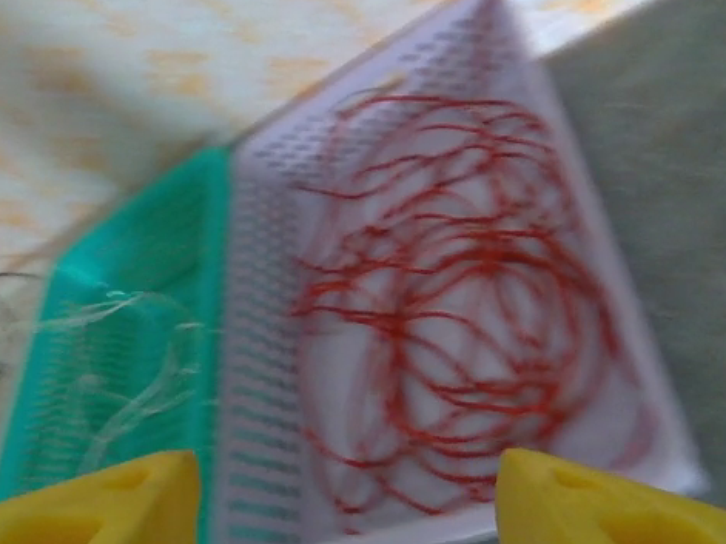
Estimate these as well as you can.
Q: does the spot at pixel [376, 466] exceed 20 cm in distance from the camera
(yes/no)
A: Yes
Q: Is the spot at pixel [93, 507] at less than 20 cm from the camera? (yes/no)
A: Yes
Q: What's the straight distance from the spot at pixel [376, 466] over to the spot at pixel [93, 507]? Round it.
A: 33 cm
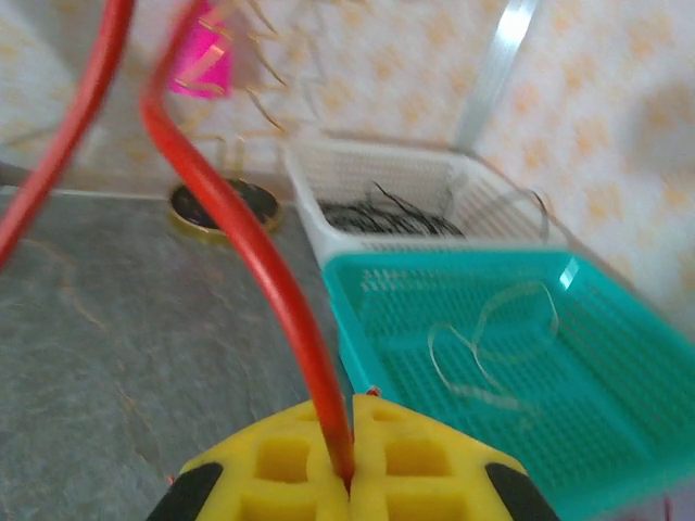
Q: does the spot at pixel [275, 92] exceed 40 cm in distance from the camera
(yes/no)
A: Yes
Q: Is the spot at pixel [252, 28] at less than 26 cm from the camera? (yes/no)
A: No
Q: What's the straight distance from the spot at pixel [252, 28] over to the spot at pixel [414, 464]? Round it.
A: 63 cm
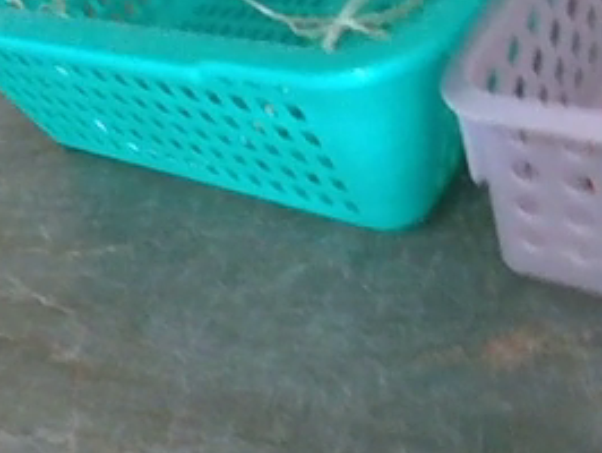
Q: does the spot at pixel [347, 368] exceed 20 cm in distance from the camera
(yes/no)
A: Yes
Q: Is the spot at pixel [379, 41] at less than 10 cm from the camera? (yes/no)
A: No
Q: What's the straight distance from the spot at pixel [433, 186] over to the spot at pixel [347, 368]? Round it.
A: 7 cm
